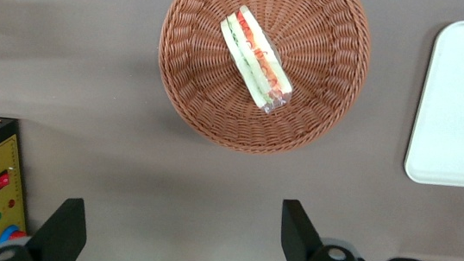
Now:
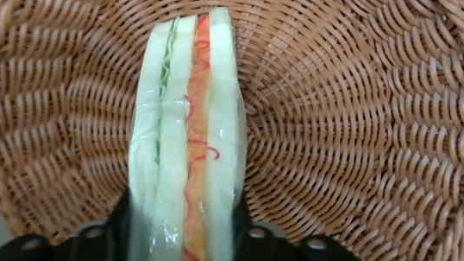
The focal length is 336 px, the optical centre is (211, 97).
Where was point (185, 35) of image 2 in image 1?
[234, 21]
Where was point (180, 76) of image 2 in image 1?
[241, 36]
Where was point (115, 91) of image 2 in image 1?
[210, 58]
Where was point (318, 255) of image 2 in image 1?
on the gripper
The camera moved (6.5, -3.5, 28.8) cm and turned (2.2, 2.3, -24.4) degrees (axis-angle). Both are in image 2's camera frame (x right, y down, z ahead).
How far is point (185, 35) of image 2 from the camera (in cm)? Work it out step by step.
Same point in image 1: (234, 21)
Lens distortion: small
Corrected for the turn = (234, 21) rotated by (-2.2, -2.3, 24.4) degrees = (247, 48)
Shift in x = 247 - 185 = 62 px
Pixels from centre = 247 - 211 = 36 px
Depth = (focal length × move right - pixels from centre × move ahead) / shift = (336 × 6.5 - 36 × 28.8) / 62 = (2184 - 1036.8) / 62 = 1147.2 / 62 = 18.5 cm
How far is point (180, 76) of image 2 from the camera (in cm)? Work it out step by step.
Same point in image 1: (241, 36)
Lens distortion: small
Corrected for the turn = (241, 36) rotated by (-2.2, -2.3, 24.4) degrees = (247, 64)
Shift in x = 247 - 180 = 67 px
Pixels from centre = 247 - 211 = 36 px
Depth = (focal length × move right - pixels from centre × move ahead) / shift = (336 × 6.5 - 36 × 28.8) / 67 = (2184 - 1036.8) / 67 = 1147.2 / 67 = 17.1 cm
